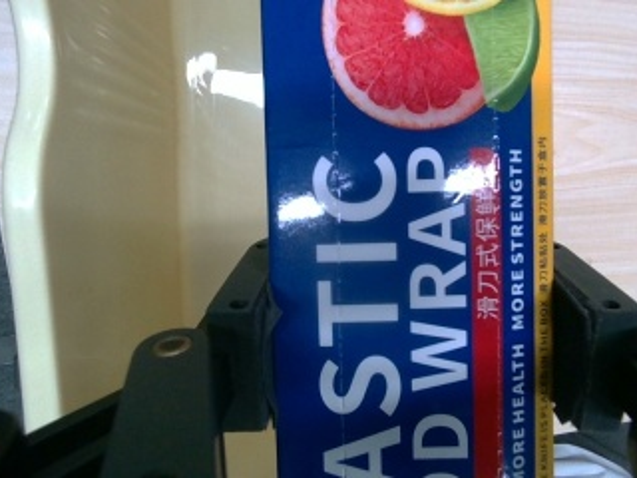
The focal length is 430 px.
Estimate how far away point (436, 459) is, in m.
0.082
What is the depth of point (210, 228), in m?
0.279
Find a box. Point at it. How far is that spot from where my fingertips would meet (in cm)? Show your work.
Where the fingertips would meet: pixel (397, 267), depth ≈ 11.4 cm
Box: pixel (409, 96), depth ≈ 8.0 cm
Forward = object depth - fingertip depth = 8.0 - 11.4 = -3.4 cm
Right of the fingertips ≈ -0.1 cm
Down from the fingertips ≈ -3.4 cm
Distance = sqrt(forward^2 + right^2 + down^2) = sqrt((-3.4)^2 + (-0.1)^2 + (-3.4)^2) = 4.8 cm
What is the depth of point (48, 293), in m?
0.125
